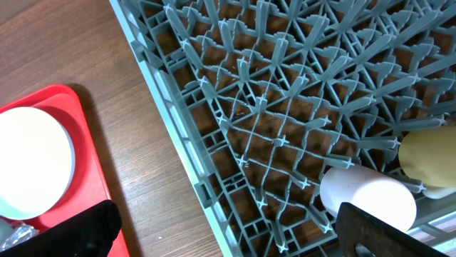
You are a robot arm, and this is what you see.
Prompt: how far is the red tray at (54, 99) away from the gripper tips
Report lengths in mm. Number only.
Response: 438

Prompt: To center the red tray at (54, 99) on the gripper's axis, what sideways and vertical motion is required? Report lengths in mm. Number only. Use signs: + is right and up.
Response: (-303, -51)

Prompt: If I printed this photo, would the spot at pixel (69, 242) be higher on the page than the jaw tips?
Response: no

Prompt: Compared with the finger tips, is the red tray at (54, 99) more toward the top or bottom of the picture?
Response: top

